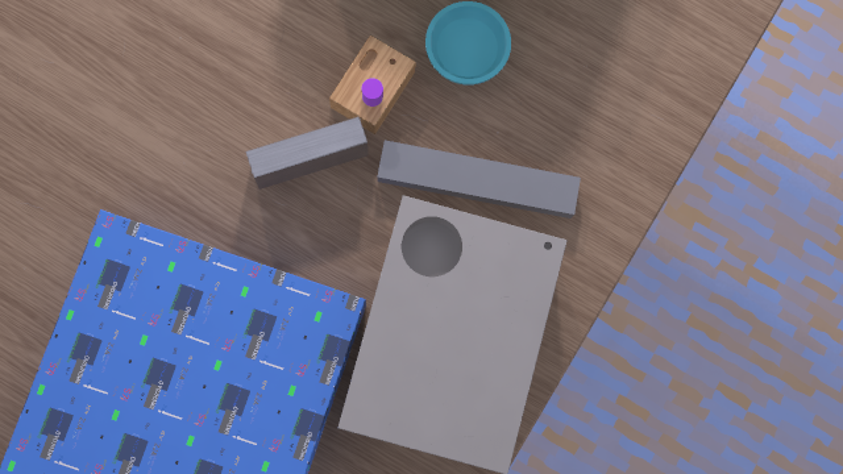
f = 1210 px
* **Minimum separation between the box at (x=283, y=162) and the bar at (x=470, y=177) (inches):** 0.5
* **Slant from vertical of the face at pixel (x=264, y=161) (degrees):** 90
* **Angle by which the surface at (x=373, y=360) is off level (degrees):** 0
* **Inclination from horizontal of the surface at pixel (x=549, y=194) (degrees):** 0
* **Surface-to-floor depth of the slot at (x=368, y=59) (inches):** 0.2
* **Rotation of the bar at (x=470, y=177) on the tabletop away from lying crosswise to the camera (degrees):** 11
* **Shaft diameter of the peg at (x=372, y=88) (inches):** 0.7
